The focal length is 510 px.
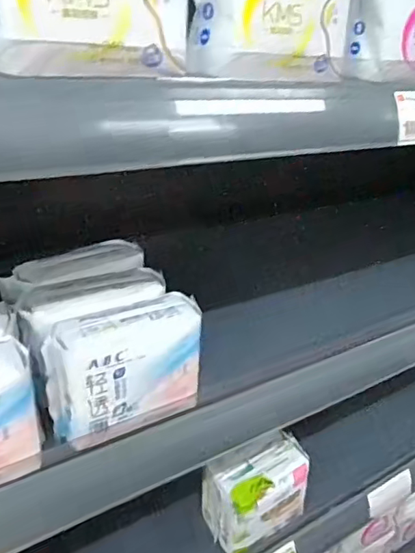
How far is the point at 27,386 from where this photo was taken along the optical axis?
0.34 m

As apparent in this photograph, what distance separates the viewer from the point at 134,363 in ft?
1.21

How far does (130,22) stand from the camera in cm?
26.8

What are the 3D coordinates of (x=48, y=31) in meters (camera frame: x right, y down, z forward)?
(-0.072, -0.115, 0.253)

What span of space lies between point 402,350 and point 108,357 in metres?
0.65

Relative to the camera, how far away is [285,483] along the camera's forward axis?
0.56m

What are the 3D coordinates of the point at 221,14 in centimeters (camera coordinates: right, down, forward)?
(1.0, -15.4, 29.9)

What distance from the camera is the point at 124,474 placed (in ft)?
2.90

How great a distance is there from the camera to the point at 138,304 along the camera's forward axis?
1.293ft

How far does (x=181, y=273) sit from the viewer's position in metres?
0.96

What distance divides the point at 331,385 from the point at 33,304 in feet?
2.07

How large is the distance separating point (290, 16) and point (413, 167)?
64.6cm

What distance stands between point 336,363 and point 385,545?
29.3 centimetres

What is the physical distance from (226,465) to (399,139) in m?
0.40

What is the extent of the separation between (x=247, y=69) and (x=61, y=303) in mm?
211

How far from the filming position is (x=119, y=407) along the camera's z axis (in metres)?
0.38

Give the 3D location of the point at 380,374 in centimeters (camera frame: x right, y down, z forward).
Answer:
(30.5, 17.1, 86.6)

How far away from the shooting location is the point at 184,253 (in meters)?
0.95
